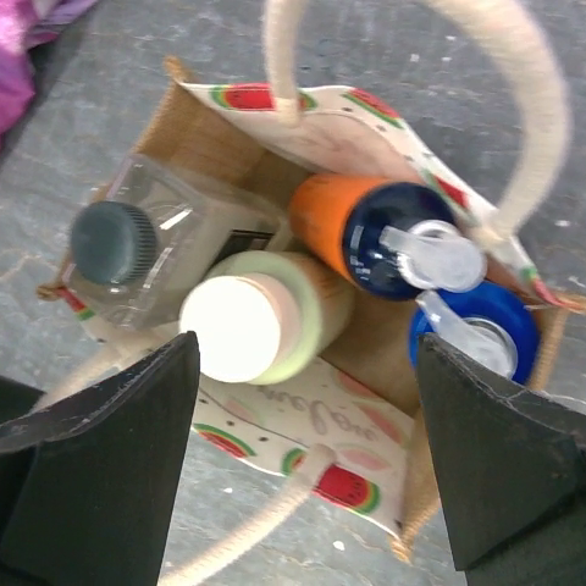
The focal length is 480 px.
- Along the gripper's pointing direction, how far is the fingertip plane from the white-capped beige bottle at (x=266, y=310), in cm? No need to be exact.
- 4 cm.
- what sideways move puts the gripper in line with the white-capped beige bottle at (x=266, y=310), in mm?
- Left 17 mm.
